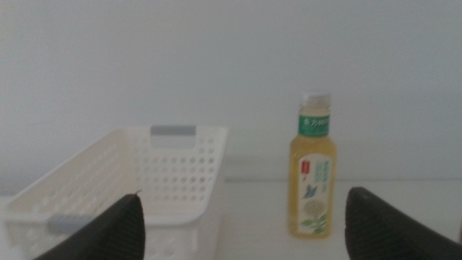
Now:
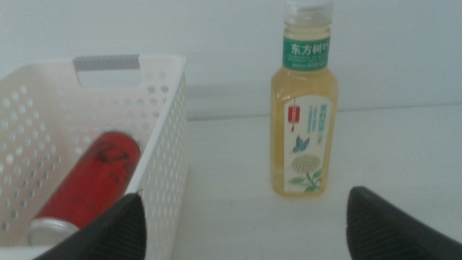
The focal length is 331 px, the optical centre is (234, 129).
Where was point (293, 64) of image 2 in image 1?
[306, 132]
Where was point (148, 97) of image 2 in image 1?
[199, 157]
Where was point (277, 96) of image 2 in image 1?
[293, 155]
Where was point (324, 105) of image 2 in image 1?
[327, 161]
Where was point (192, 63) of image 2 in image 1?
[229, 136]
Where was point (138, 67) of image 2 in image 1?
[194, 134]
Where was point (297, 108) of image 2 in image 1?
[308, 162]
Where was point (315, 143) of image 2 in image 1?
[321, 191]
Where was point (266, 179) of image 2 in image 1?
[285, 225]
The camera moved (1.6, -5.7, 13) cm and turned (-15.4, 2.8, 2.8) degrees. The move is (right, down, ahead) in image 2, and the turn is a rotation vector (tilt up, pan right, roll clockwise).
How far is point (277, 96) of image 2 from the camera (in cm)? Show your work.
In image 1: (293, 155)
Lens distortion: small
Without the rotation = (293, 155) rotated by (15.4, -2.8, -2.8) degrees = (276, 63)
Parallax in y = 63 - 96 = -33 px
Pixels from centre = 63 - 129 = -66 px
Depth = (focal length * move down - pixels from centre * move ahead) / parallax = (331 * (-5.7) - (-66) * 13) / (-33) = (-1886.7 - (-858)) / (-33) = -1028.7 / (-33) = 31.2 cm
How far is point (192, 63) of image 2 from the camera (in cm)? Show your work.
In image 1: (229, 136)
Lens distortion: small
Without the rotation = (229, 136) rotated by (15.4, -2.8, -2.8) degrees = (210, 46)
Parallax in x = 210 - 192 = 18 px
Pixels from centre = 210 - 234 = -24 px
Depth = (focal length * move right - pixels from centre * move ahead) / parallax = (331 * 1.6 - (-24) * 13) / 18 = (529.6 - (-312)) / 18 = 841.6 / 18 = 46.8 cm
